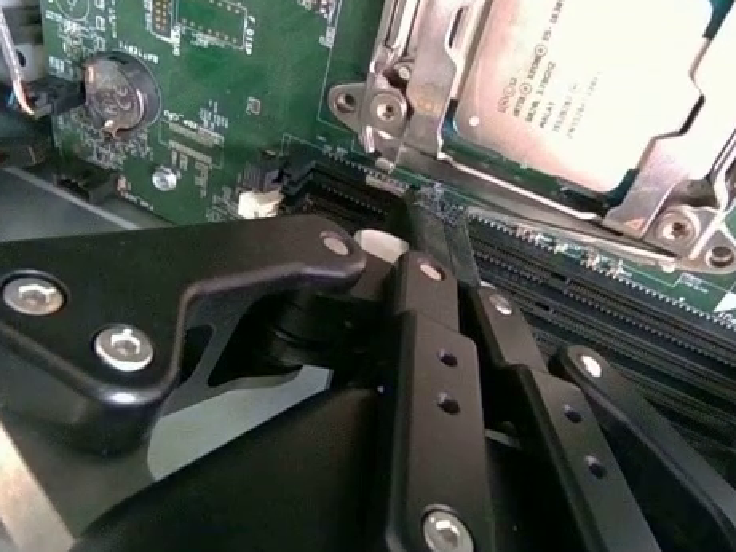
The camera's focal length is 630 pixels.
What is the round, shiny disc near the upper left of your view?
It is a coin cell battery.

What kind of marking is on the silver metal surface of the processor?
Lines of printed text

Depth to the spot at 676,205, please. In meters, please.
Approx. 0.133 metres

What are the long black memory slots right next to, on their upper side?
The processor socket

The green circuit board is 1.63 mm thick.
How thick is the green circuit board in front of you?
1.63 mm

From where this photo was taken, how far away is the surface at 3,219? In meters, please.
Approx. 0.194 metres

